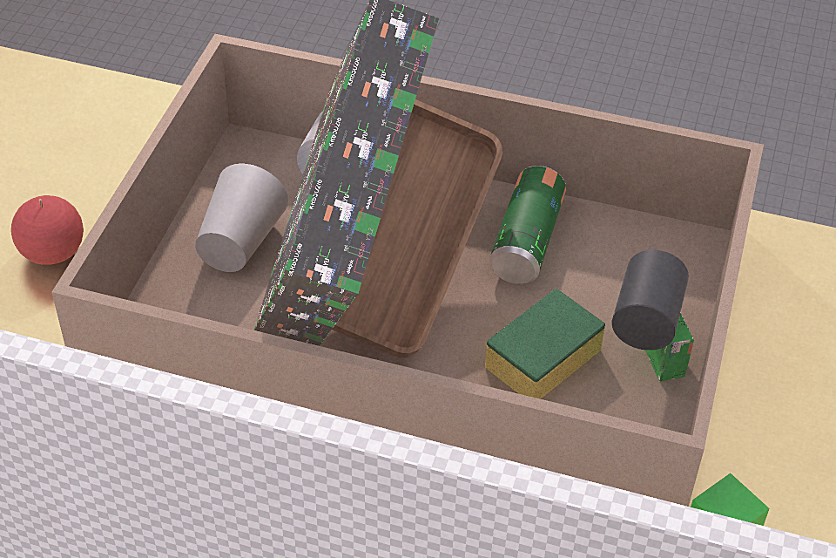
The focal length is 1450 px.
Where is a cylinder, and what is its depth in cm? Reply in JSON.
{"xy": [650, 300], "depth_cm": 133.1}
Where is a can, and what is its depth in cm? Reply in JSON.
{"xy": [528, 225], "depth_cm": 148.6}
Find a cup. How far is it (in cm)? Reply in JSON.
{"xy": [239, 216], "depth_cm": 146.6}
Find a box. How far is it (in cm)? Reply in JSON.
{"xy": [347, 174], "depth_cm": 120.6}
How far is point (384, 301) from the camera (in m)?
1.438
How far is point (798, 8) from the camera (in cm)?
312.8
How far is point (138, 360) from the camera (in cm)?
136.3
